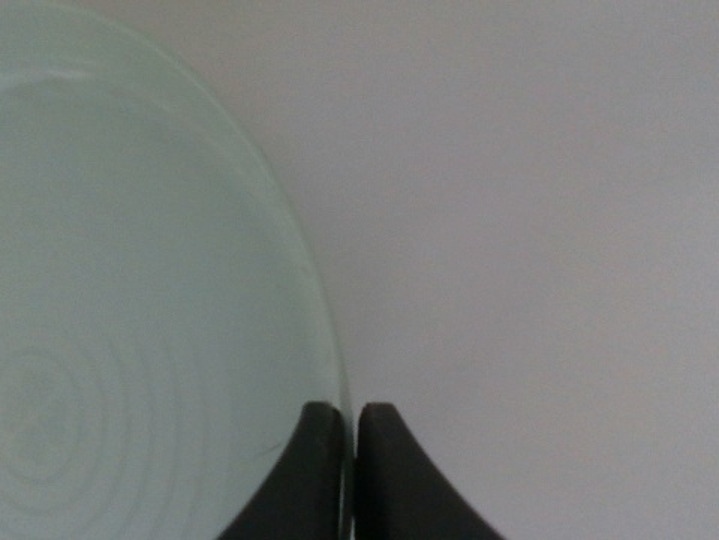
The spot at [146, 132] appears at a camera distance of 174 mm.
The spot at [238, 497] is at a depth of 172 mm.
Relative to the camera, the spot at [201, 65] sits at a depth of 196 mm.
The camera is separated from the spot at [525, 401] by 180 mm.
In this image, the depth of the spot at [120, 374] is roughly 174 mm.
